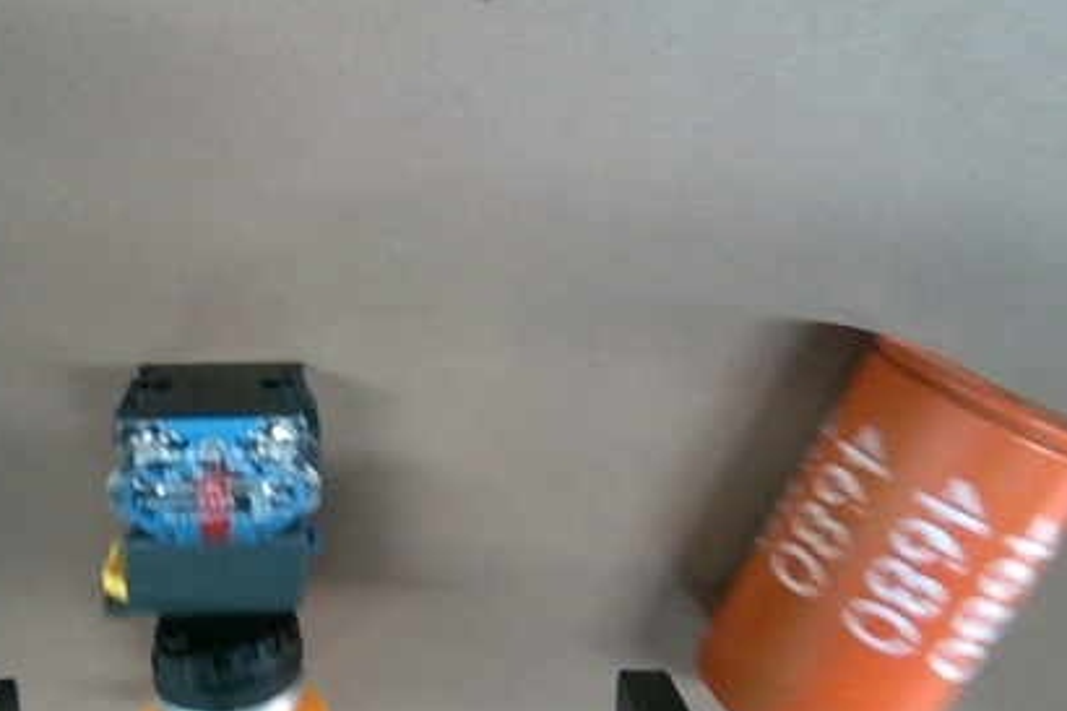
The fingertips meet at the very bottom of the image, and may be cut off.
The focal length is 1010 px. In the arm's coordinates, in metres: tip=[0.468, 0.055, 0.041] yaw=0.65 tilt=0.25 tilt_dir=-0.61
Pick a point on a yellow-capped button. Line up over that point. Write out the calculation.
Yellow-capped button: pixel (222, 566)
Spot straight below the gripper: (319, 533)
Gap right in the image ≈ -0.017 m
Gap up in the image ≈ 0.011 m (as if seen from straight overhead; perspective puts the point's pixel below the landing spot)
Image right, in the arm's axes = (cos(yaw), sin(yaw)) = (cos(0.65), sin(0.65)) = (0.796, 0.605)
Image up, in the arm's axes = (-sin(yaw), cos(yaw)) = (-0.605, 0.796)
Move = gap right * image right + gap up * image up = -0.017 * (0.796, 0.605) + 0.011 * (-0.605, 0.796) = (-0.020, -0.002) m
Target = tip + move = (0.468, 0.055) + (-0.020, -0.002) = (0.448, 0.053) m
Length of the move = sqrt((-0.020)^2 + (-0.002)^2) = 0.02010 m
Already lined up (within 0.02 m)? 0.02010 >= 0.02, so no
